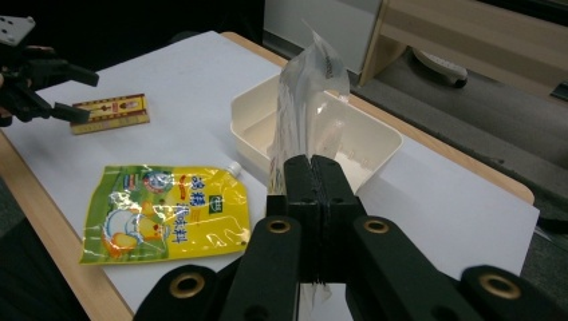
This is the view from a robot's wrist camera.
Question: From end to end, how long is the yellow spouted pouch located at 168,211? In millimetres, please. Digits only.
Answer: 200

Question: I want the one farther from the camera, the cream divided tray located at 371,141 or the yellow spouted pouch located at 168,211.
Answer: cream divided tray

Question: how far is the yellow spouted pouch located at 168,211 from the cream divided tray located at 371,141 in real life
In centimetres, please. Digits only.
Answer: 31.2

